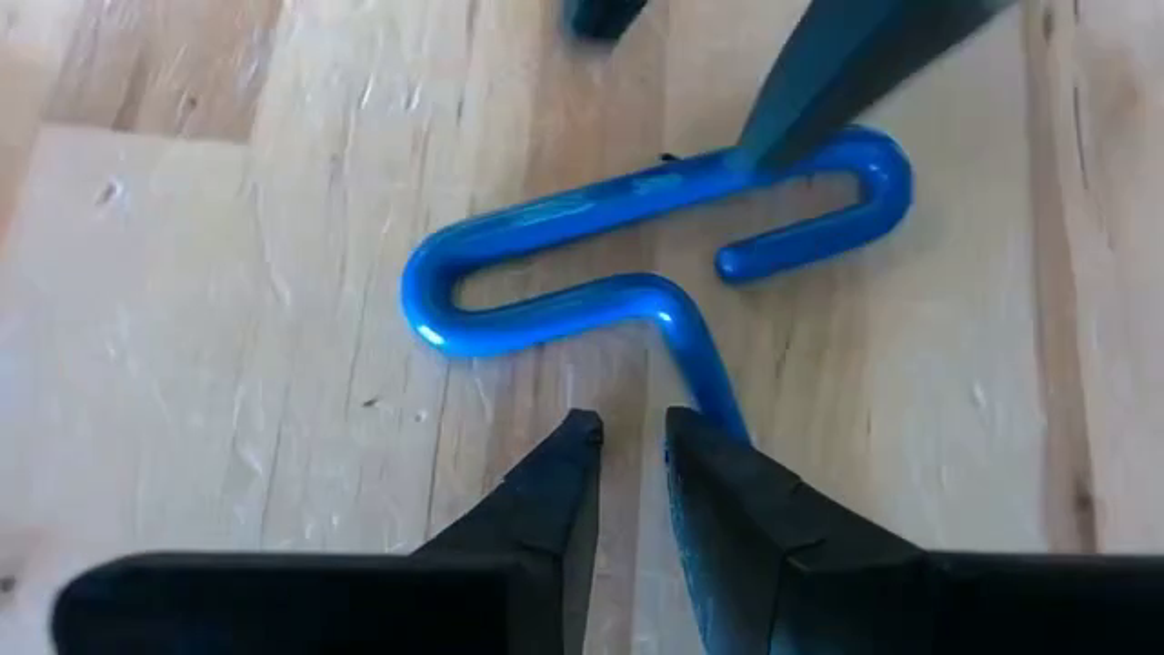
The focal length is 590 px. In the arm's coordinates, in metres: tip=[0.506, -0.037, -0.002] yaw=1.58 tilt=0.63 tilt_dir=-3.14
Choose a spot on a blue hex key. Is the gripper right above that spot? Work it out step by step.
Blue hex key: pixel (633, 299)
Where the gripper would land: (639, 436)
Offset right in the picture ≈ -0.001 m
Offset up in the picture ≈ 0.026 m
Picture right, in the arm's axes = (cos(yaw), sin(yaw)) = (cos(1.58), sin(1.58)) = (-0.009, 1.000)
Picture up, in the arm's axes = (-sin(yaw), cos(yaw)) = (-1.000, -0.009)
Move = offset right × picture right + offset up × picture up = -0.001 × (-0.009, 1.000) + 0.026 × (-1.000, -0.009) = (-0.026, -0.001) m
Goal = tip + move = (0.506, -0.037) + (-0.026, -0.001) = (0.480, -0.038) m
Length of the move = √((-0.026)² + (-0.001)²) = 0.026 m
Lined up (within 0.02 m)? 0.026 ≥ 0.02, so no
